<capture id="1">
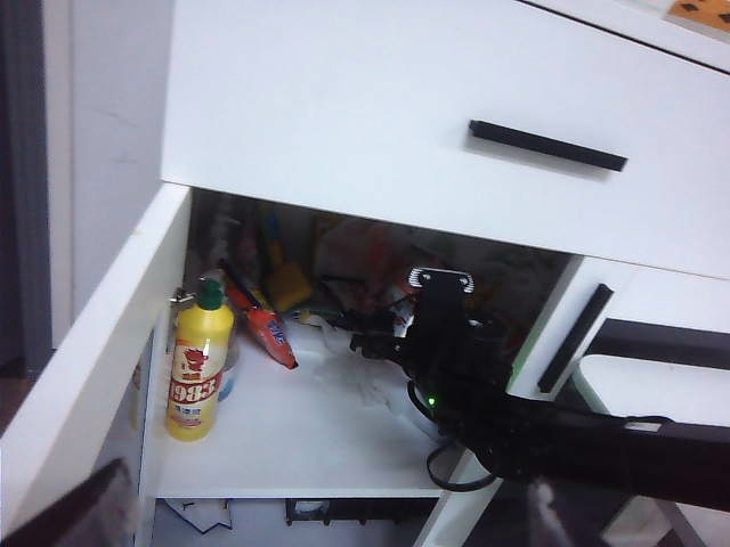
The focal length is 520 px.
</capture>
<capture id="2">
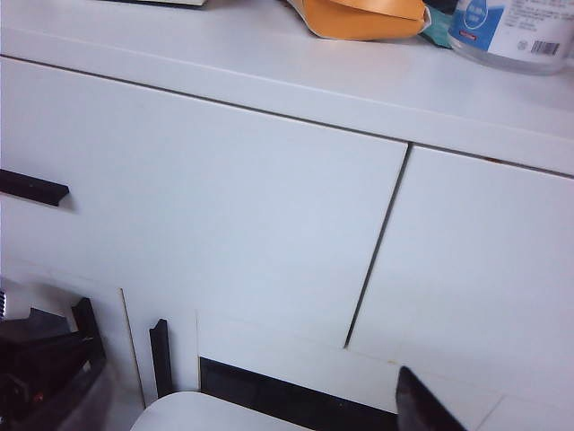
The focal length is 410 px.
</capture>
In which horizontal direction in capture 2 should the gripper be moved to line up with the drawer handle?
left
